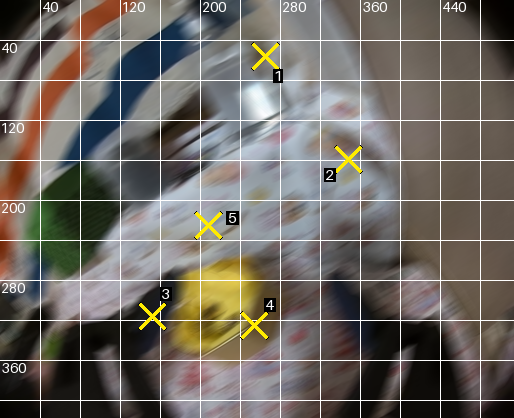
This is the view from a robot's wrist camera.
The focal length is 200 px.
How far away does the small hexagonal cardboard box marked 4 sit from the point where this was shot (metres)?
0.150 m
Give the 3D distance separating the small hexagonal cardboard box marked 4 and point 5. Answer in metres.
0.118 m
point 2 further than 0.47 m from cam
no
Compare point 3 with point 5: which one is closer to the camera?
point 3
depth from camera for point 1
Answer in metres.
0.156 m
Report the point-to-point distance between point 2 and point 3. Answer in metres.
0.217 m
